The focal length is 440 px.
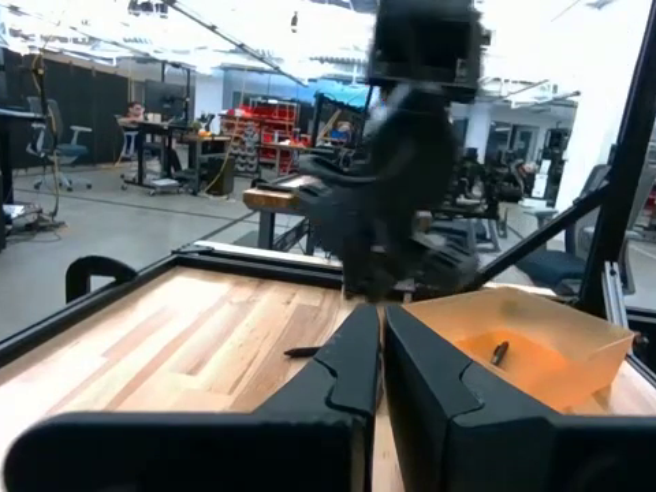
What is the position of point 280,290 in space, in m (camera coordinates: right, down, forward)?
(-0.074, 0.072, 0.718)

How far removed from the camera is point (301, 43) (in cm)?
472.8

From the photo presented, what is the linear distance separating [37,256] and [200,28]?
306.4 centimetres

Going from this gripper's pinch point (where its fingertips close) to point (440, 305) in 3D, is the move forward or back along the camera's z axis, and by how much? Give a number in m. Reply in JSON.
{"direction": "forward", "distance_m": 0.466}

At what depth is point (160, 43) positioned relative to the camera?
4.987 meters

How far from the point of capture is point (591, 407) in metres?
0.464

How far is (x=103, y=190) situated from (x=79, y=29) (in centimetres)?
172.7

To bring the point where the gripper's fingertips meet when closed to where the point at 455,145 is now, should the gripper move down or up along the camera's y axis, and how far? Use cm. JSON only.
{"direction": "up", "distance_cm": 8.6}

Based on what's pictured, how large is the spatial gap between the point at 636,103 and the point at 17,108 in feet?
15.405

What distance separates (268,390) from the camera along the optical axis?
0.444m

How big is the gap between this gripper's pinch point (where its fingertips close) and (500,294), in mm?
587

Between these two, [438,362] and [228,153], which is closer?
[438,362]

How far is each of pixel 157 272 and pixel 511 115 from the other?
4424mm

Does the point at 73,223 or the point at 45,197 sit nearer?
the point at 73,223

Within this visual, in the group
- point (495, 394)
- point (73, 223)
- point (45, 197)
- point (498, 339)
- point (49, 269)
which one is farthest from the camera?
point (45, 197)

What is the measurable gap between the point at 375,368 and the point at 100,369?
0.457m

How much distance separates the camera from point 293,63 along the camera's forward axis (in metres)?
4.840

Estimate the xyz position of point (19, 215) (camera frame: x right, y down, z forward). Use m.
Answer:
(-2.429, -0.243, 3.574)

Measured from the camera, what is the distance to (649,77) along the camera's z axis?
0.609m

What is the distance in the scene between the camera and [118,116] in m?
5.216

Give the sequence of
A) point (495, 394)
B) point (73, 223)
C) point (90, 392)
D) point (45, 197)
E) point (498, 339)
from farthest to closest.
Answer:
1. point (45, 197)
2. point (73, 223)
3. point (498, 339)
4. point (90, 392)
5. point (495, 394)

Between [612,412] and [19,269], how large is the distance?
3.284 m

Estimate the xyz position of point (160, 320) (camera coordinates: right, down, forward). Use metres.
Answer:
(-0.212, 0.095, 0.570)

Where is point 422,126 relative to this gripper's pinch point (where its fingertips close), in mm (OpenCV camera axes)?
(47, -98, 176)

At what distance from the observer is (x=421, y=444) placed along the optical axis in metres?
0.068

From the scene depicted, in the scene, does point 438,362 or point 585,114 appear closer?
point 438,362

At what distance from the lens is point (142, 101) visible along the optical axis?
204.33 inches
